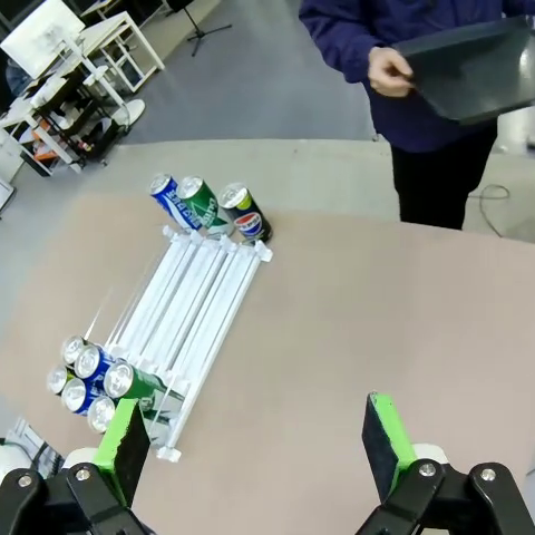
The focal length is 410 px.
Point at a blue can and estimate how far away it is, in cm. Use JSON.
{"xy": [163, 188], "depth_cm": 69.9}
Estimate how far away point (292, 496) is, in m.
0.486
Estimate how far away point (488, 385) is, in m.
0.456
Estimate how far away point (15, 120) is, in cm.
254.8
